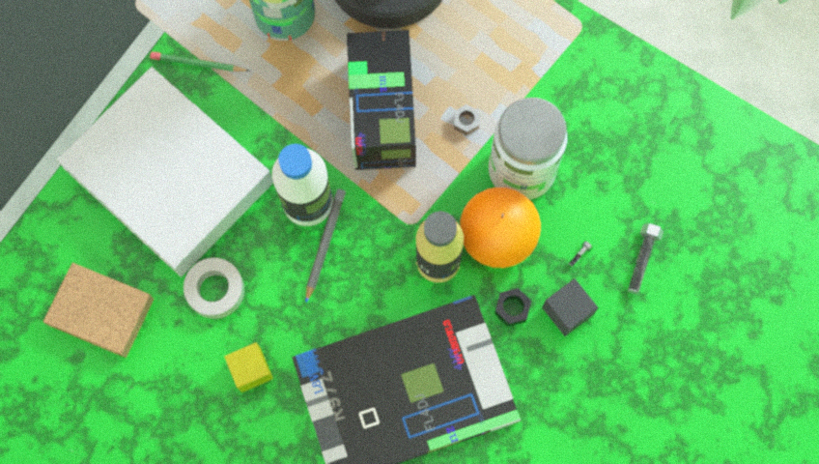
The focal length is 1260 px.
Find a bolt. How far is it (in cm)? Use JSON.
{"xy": [644, 255], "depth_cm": 124.9}
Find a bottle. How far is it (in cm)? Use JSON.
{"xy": [438, 246], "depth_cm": 115.4}
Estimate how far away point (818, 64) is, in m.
2.101
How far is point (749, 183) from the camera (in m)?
1.283
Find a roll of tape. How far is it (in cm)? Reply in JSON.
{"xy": [206, 272], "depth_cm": 124.4}
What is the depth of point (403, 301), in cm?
125.4
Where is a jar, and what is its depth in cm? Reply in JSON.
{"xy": [527, 147], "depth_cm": 116.5}
